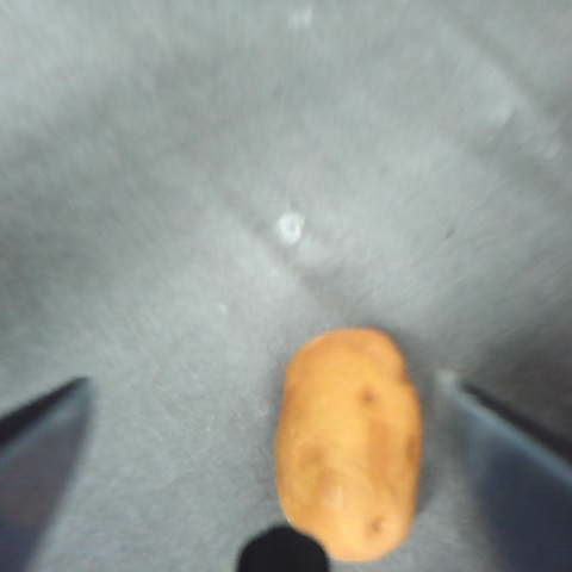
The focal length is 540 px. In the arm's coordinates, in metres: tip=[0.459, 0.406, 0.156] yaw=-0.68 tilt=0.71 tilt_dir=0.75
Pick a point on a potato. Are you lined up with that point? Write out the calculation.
Potato: at (347, 440)
Spot straight below the gripper: (239, 425)
Offset right in the picture ~ 0.038 m
Offset up in the picture ~ -0.009 m
Picture right, in the arm's axes = (cos(yaw), sin(yaw)) = (cos(-0.68), sin(-0.68)) = (0.778, -0.629)
Picture up, in the arm's axes = (-sin(yaw), cos(yaw)) = (0.629, 0.778)
Move = offset right * picture right + offset up * picture up = 0.038 * (0.778, -0.629) + (-0.009) * (0.629, 0.778) = (0.024, -0.031) m
Goal = tip + move = (0.459, 0.406) + (0.024, -0.031) = (0.483, 0.375) m
Distance to move = sqrt(0.024**2 + (-0.031)**2) = 0.039 m
Lined up (within 0.02 m)? 0.039 >= 0.02, so no
